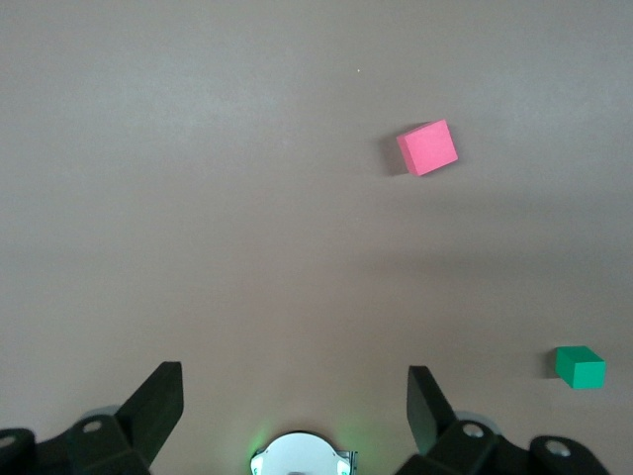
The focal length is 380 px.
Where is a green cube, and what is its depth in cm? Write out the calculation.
Location: (581, 366)
Endpoints: (581, 346), (581, 388)
Apparent size = 388 - 346 = 42 px
Physical size ≈ 6.9 cm
Distance from the camera = focal length · physical size / apparent size = 380 · 6.9 / 42 = 62.4 cm
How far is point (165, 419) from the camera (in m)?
0.136
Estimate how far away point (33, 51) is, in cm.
55.8
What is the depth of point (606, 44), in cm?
54.7
